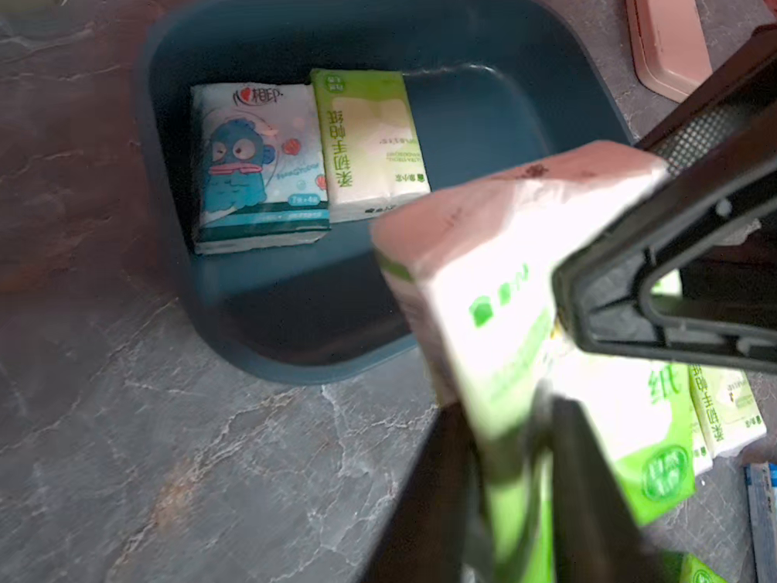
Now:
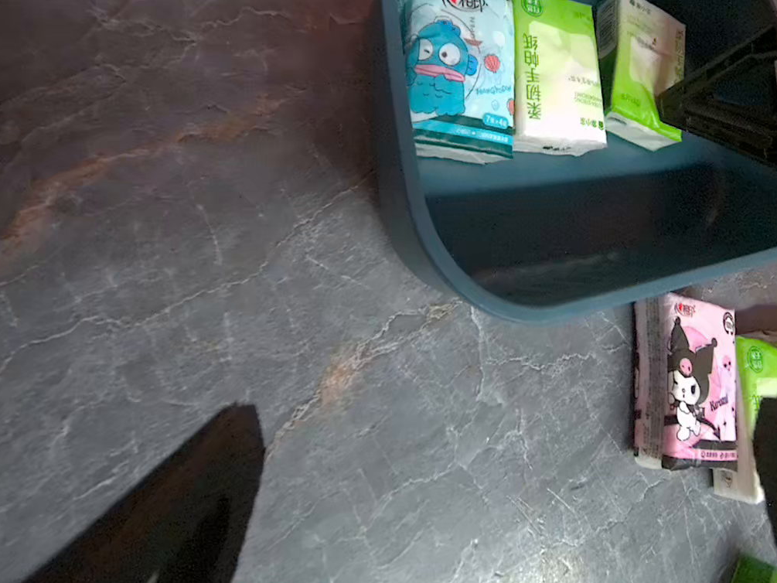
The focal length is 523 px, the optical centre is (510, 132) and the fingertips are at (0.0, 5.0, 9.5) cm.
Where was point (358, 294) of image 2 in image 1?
[190, 404]
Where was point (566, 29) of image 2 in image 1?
[374, 98]
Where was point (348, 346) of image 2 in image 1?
[183, 460]
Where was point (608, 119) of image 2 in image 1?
[427, 169]
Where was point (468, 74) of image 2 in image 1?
[266, 163]
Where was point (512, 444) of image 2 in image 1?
[385, 510]
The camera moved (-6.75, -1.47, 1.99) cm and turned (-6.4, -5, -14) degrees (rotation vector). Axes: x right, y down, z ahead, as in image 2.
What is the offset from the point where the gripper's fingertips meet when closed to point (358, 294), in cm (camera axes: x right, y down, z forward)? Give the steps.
In image 1: (190, 404)
Lens distortion: small
Without the rotation = (190, 404) rotated by (6.4, 5, 14) degrees = (217, 252)
Parallax in x = 217 - 358 = -141 px
Pixels from centre = 217 - 510 = -293 px
Depth = (focal length * move right - pixels from centre * move ahead) / parallax = (523 * (-6.75) - (-293) * 1.99) / (-141) = (-3530.25 - (-583.07)) / (-141) = -2947.18 / (-141) = 20.9 cm
Right of the camera ~ -6.1 cm
Down from the camera ~ 6.1 cm
Offset = (right, down, depth) - fingertips = (-6.1, 6.1, 20.9) - (0.0, 5.0, 9.5) = (-6.1, 1.1, 11.4) cm
Would the fingertips close on that exact spot? no
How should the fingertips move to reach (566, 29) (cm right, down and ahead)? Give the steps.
In image 1: (374, 98)
Lens distortion: small
Without the rotation = (374, 98) rotated by (6.4, 5, 14) degrees = (439, 14)
Parallax in x = 439 - 566 = -127 px
Pixels from centre = 439 - 510 = -71 px
Depth = (focal length * move right - pixels from centre * move ahead) / parallax = (523 * (-6.75) - (-71) * 1.99) / (-127) = (-3530.25 - (-141.29)) / (-127) = -3388.96 / (-127) = 26.7 cm
Right of the camera ~ 2.9 cm
Down from the camera ~ -4.9 cm
Offset = (right, down, depth) - fingertips = (2.9, -4.9, 26.7) - (0.0, 5.0, 9.5) = (2.9, -9.9, 17.2) cm
Would the fingertips close on that exact spot? no
